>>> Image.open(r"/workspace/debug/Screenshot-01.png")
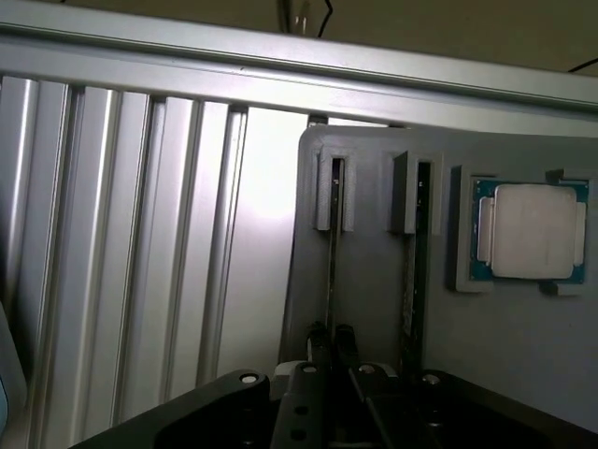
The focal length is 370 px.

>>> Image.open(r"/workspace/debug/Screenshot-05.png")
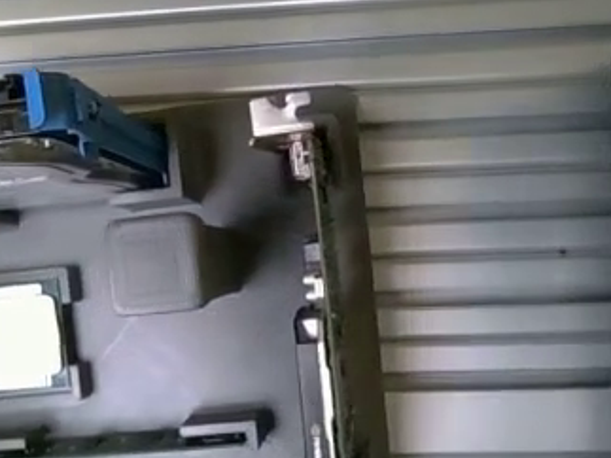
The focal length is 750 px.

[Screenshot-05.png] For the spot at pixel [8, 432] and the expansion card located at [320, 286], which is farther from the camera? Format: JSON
{"value": "spot at pixel [8, 432]"}

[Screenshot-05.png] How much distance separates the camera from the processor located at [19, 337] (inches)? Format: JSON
{"value_in": 13.5}

